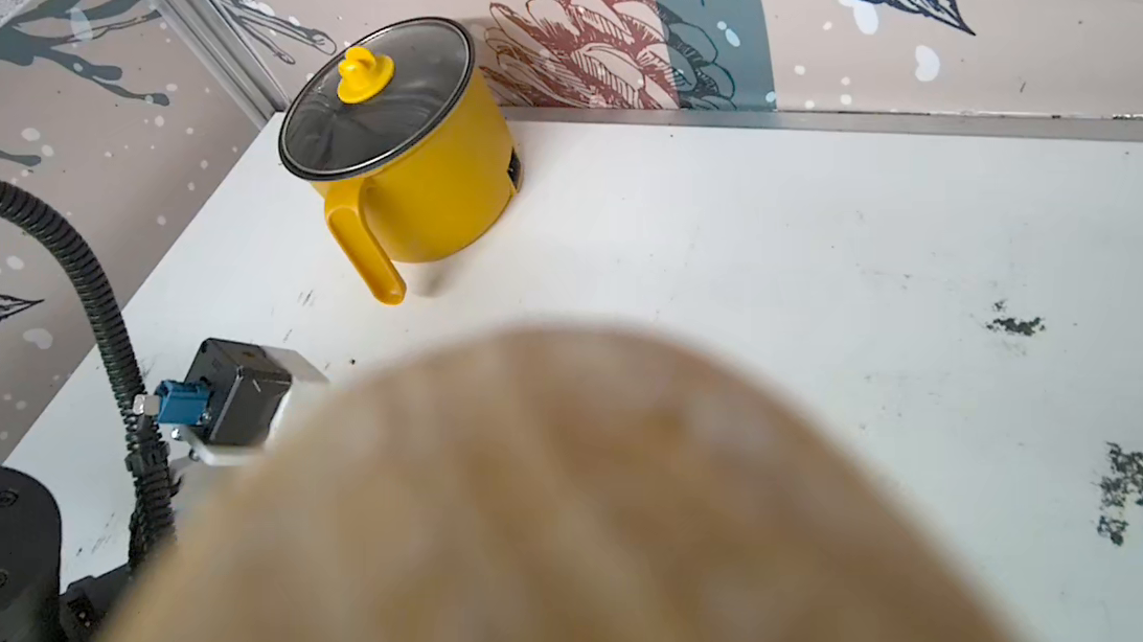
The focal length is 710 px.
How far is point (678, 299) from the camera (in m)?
0.495
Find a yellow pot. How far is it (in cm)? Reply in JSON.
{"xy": [398, 138], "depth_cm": 51.2}
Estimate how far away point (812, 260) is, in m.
0.477
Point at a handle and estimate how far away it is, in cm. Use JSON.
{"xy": [349, 229], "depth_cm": 50.6}
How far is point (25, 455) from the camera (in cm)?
63.8
